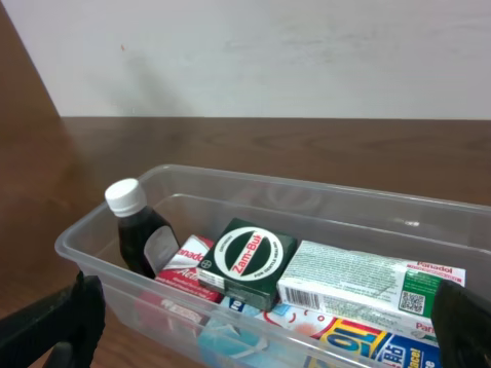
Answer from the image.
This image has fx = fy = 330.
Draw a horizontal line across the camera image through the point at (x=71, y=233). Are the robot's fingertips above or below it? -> Below.
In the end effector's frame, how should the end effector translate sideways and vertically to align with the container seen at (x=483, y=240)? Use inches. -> Right: 5.7 in, down: 2.2 in.
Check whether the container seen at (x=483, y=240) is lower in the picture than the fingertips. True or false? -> False.
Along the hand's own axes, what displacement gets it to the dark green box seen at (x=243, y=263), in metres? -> Left: 0.019 m, down: 0.095 m, forward: 0.141 m.
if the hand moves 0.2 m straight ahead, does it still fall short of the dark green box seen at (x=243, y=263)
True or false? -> False.
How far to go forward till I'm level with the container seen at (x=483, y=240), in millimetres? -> ~116 mm.
